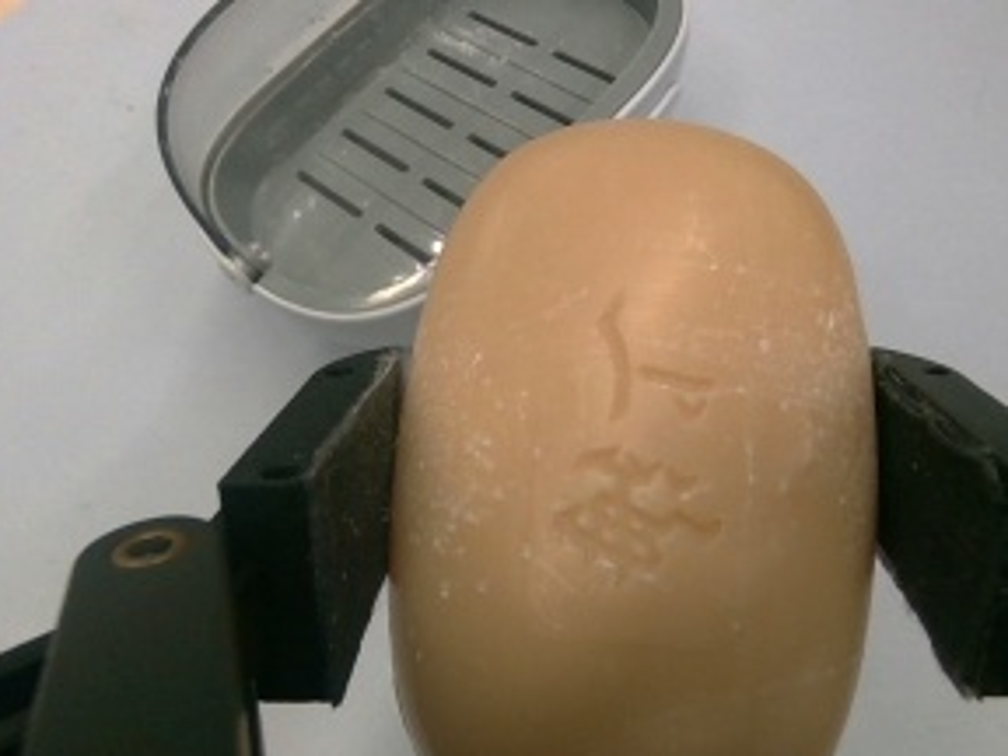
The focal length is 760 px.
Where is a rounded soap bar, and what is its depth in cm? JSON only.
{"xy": [635, 533], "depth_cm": 7.4}
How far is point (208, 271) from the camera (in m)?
0.22
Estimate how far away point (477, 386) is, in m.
0.08
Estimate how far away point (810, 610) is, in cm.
7.9
